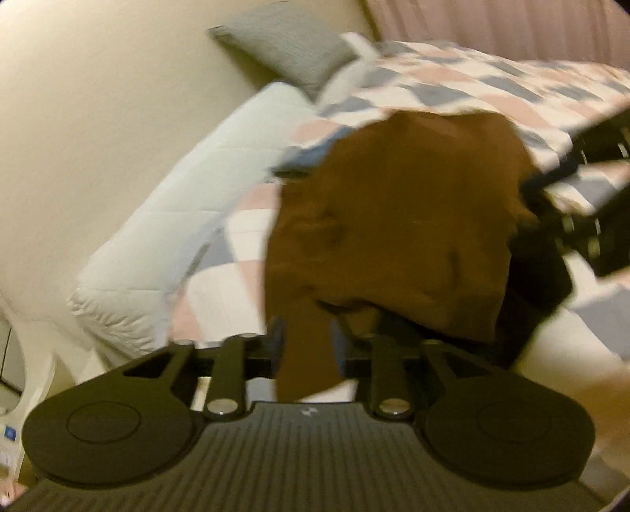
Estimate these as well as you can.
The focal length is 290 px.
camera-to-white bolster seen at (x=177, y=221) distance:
58 cm
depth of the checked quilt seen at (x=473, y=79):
67 cm
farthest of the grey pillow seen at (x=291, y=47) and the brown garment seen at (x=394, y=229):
the grey pillow
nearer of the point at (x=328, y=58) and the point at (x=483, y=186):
the point at (x=483, y=186)
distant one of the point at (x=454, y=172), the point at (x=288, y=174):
the point at (x=288, y=174)
